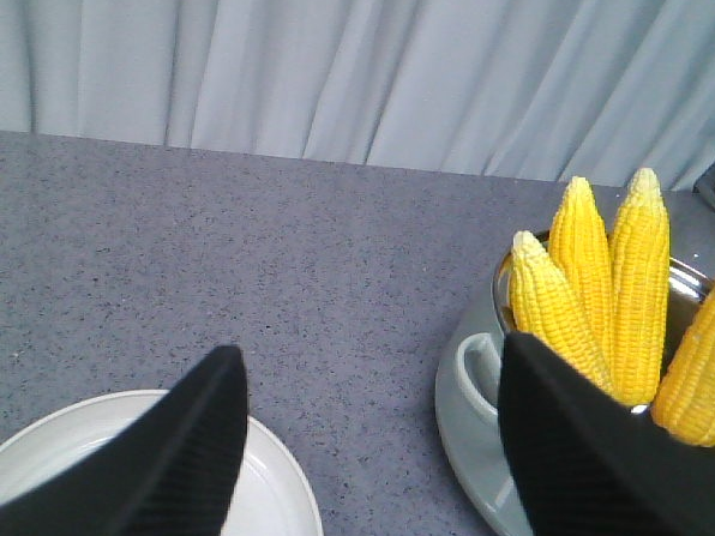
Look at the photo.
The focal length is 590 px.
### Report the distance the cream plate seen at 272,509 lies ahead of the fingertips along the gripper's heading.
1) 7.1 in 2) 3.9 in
1)

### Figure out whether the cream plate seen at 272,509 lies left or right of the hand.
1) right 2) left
2)

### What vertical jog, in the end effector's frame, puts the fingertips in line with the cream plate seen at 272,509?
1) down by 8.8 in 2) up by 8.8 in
1)

